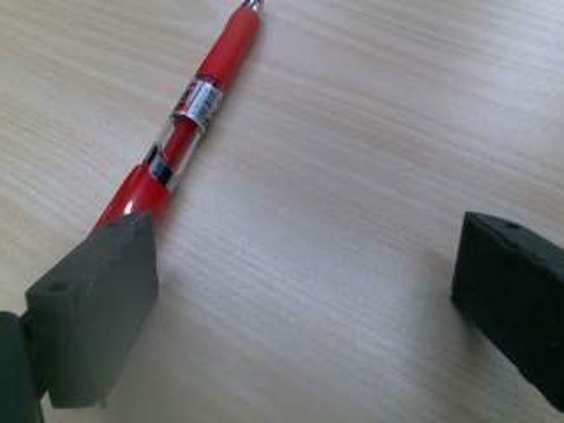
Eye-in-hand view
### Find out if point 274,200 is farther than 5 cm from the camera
Yes.

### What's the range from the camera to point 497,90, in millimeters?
140 mm.

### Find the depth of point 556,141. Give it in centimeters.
13.0 cm.

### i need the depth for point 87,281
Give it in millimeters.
60 mm.

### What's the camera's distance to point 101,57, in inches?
5.7 in.

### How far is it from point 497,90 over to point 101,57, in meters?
0.149 m.

